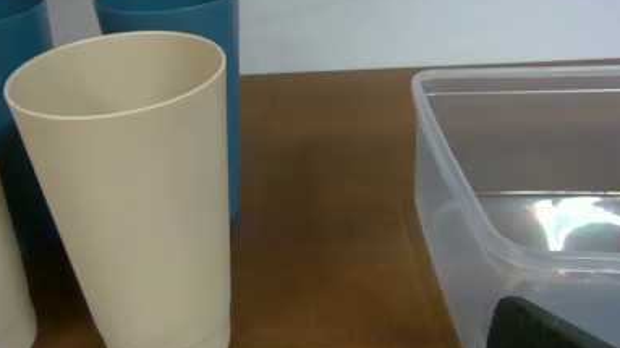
Lateral offset, tool tip to the container at <588, 180>?
Answer: 252 millimetres to the right.
How far ahead, along the approach direction, is the container at <588, 180> from the gripper fingers?
Answer: Approx. 259 millimetres.
